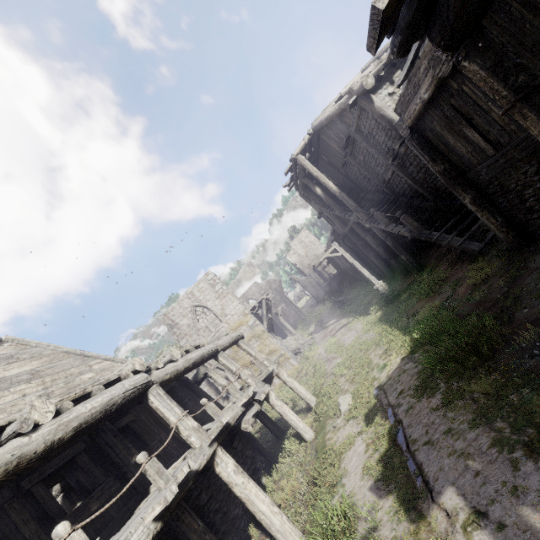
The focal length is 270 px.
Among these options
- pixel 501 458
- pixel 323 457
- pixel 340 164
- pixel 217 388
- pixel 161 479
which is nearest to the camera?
pixel 501 458

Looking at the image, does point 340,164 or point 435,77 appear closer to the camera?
point 435,77

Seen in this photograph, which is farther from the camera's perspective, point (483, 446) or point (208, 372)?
point (208, 372)

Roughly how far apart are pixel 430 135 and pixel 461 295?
515 cm

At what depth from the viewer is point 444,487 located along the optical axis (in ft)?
12.5

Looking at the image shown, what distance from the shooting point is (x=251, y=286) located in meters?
47.8

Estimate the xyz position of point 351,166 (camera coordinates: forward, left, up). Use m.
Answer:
(17.53, -5.29, 6.71)

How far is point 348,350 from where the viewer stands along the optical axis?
47.0 feet

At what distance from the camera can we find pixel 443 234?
11.5 meters

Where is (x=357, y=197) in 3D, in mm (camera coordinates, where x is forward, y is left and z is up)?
(20469, -6620, 5469)

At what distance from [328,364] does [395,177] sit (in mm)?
10893

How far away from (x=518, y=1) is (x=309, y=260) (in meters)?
43.3

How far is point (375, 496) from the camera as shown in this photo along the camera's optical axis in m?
4.70

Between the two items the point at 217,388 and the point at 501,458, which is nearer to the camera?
the point at 501,458

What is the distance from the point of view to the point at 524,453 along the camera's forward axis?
128 inches

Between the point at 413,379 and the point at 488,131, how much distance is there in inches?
242

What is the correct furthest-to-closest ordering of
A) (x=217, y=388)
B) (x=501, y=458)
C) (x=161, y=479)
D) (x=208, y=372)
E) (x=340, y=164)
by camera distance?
(x=217, y=388) > (x=340, y=164) > (x=208, y=372) > (x=161, y=479) > (x=501, y=458)

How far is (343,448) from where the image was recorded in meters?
6.75

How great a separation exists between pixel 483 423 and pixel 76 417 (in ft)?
22.3

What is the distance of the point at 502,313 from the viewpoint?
20.6 feet

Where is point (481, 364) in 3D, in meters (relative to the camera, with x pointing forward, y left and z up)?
(5.10, -3.99, -1.79)

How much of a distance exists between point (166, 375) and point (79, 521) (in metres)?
3.11

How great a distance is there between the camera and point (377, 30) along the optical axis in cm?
275
